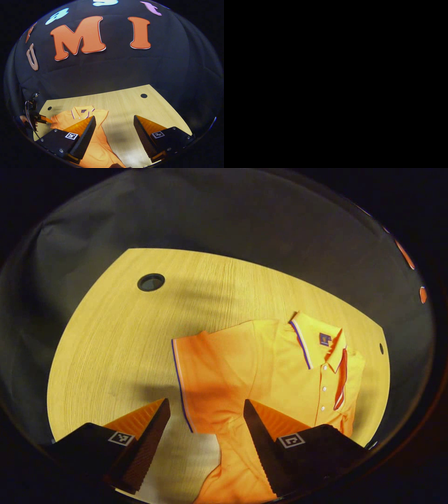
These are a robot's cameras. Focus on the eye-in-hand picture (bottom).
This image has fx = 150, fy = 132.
Prompt: Is the spot at [310, 393] nearer than 50 cm to the camera or not?
[1] No
[2] Yes
Response: [2] Yes

Prompt: Check which of the wooden bench at pixel [115, 322] and the spot at [290, 436] is farther from the camera.
[1] the spot at [290, 436]
[2] the wooden bench at pixel [115, 322]
Response: [2] the wooden bench at pixel [115, 322]

Prompt: What is the depth value of the orange shirt at pixel [278, 373]?
[1] 38.3 cm
[2] 22.6 cm
Response: [2] 22.6 cm

Prompt: Tell me the distance from the viewpoint to the spot at [124, 309].
[1] 21.8 cm
[2] 38.3 cm
[3] 7.1 cm
[4] 12.4 cm
Response: [1] 21.8 cm

